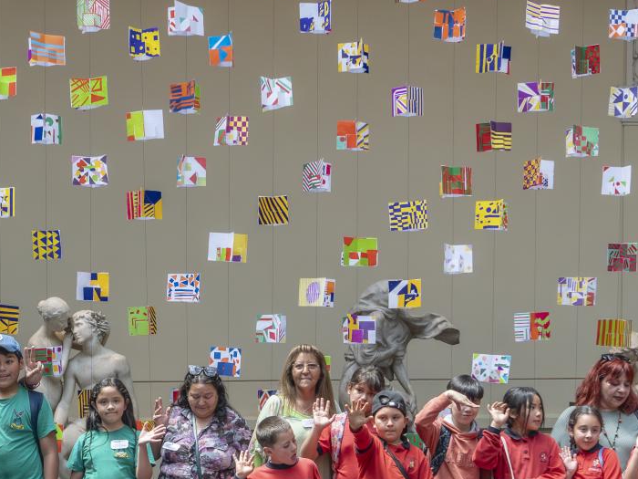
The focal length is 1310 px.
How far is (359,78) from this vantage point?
9361mm

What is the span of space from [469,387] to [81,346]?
2.34 m

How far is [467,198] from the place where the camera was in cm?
946

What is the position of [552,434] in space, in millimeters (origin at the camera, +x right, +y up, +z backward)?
(1226, -1034, -7047)

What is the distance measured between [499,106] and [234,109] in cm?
187

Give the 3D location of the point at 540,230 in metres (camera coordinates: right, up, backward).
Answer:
(1.56, 0.06, -9.51)

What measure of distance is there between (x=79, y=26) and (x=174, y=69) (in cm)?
96

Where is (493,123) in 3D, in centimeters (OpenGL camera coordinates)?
(117, 78, -910)

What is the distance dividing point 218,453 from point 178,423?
0.26 meters

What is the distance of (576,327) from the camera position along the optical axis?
9571mm

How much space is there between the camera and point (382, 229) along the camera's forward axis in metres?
9.37

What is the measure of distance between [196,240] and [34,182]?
1206 millimetres

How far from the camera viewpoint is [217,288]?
9244mm

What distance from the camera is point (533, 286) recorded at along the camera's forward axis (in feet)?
31.2

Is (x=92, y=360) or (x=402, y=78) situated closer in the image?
(x=92, y=360)

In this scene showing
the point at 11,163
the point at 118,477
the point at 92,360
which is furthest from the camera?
the point at 11,163

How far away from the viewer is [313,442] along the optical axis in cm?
639

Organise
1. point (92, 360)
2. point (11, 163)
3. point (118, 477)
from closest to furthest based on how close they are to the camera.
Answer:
point (118, 477), point (92, 360), point (11, 163)

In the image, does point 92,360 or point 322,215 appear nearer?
point 92,360

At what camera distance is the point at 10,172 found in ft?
29.5

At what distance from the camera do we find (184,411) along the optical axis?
6.56 metres

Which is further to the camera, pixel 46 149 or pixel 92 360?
pixel 46 149

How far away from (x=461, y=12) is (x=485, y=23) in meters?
1.38
